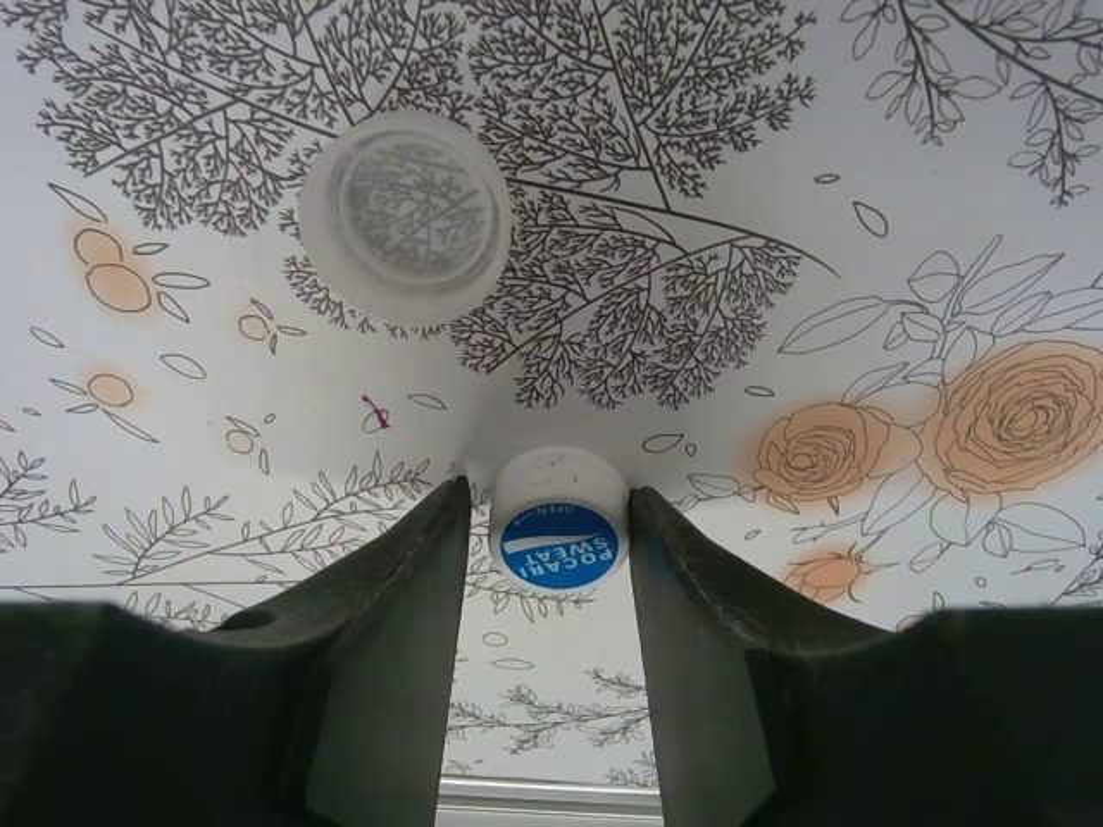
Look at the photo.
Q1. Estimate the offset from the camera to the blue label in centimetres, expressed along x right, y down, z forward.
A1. 0.1, 2.7, 13.8

